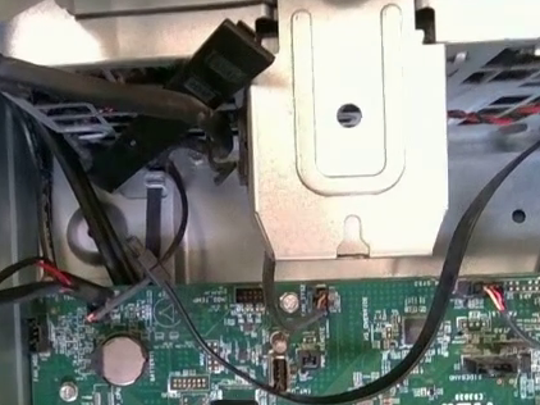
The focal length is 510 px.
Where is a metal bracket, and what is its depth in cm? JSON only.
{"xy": [348, 123], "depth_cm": 12.5}
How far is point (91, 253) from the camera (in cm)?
22.8
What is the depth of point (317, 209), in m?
0.125
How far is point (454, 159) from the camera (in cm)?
21.6
